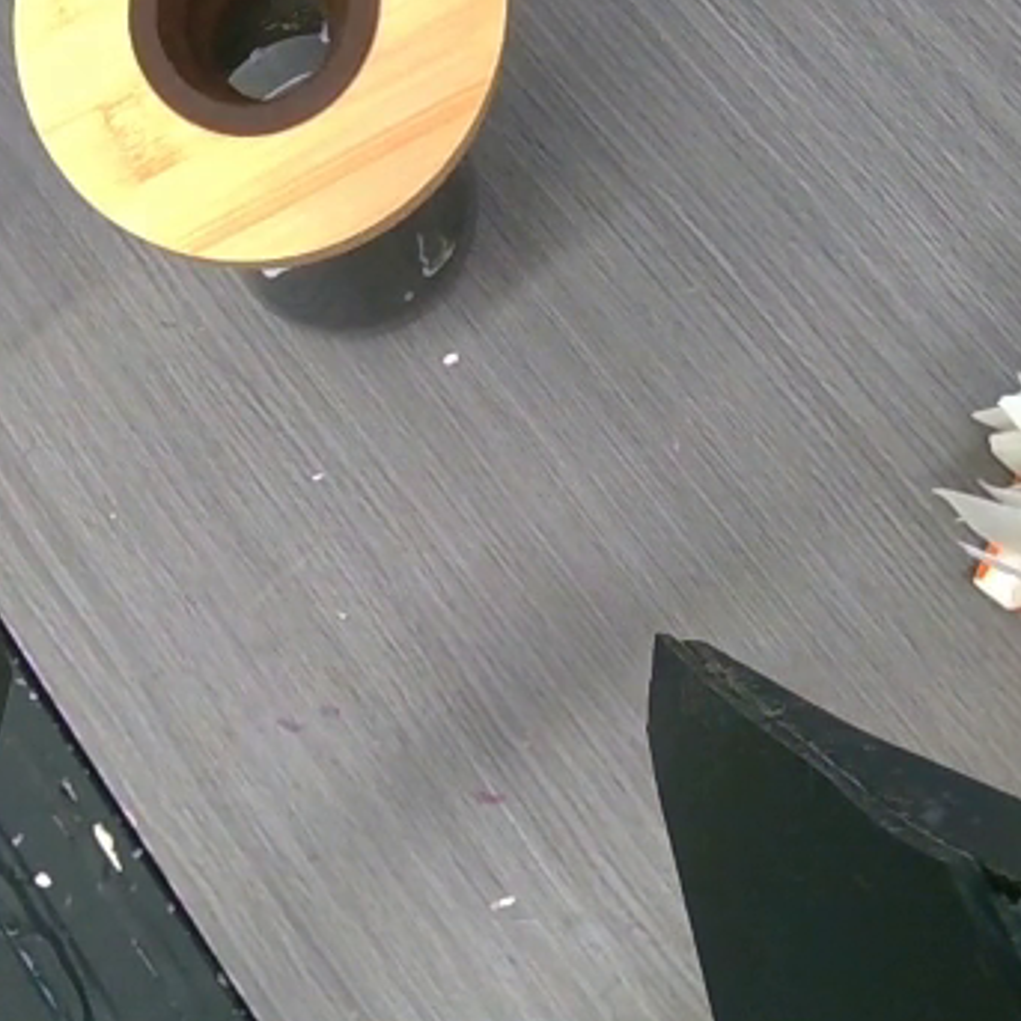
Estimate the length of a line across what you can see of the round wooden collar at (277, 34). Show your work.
Actual span ≈ 12.0 cm
Edge pixels: (16, 34), (504, 34)
Apparent span = 504 − 16 = 488 px
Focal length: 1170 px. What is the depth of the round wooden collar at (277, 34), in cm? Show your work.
Distance from the camera = focal length × actual span / apparent span = 1170 × 12.0 / 488 = 28.8 cm
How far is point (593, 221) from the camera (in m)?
0.40
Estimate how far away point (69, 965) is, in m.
0.42
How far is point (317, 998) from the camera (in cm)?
40.3
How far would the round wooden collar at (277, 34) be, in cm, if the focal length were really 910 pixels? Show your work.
Distance from the camera = focal length × actual span / apparent span = 910 × 12.0 / 488 = 22.4 cm
